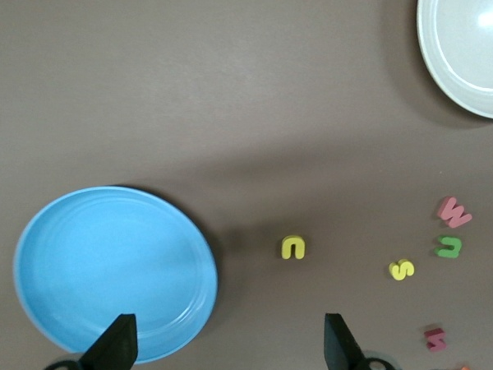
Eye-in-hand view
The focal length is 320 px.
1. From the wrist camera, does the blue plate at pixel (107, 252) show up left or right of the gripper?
Left, as far as I can tell.
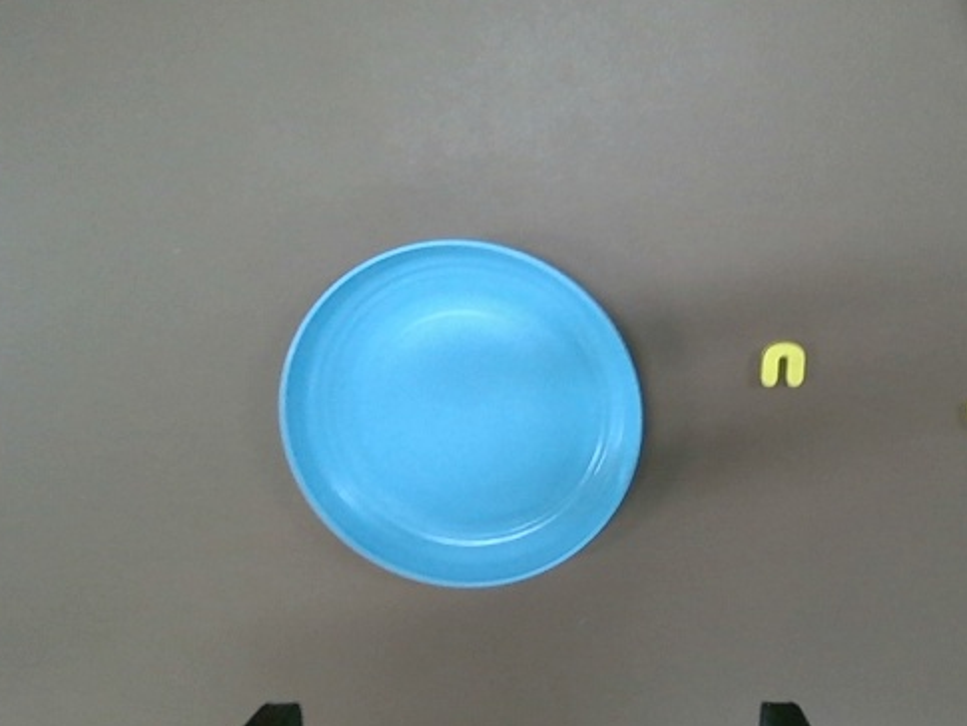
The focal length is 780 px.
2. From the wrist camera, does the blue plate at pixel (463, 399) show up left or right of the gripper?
Left, as far as I can tell.
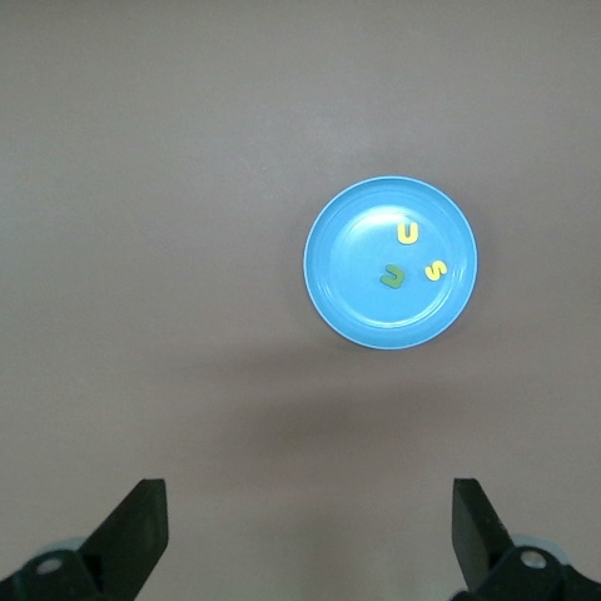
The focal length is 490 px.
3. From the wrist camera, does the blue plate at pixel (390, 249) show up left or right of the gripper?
Right, as far as I can tell.
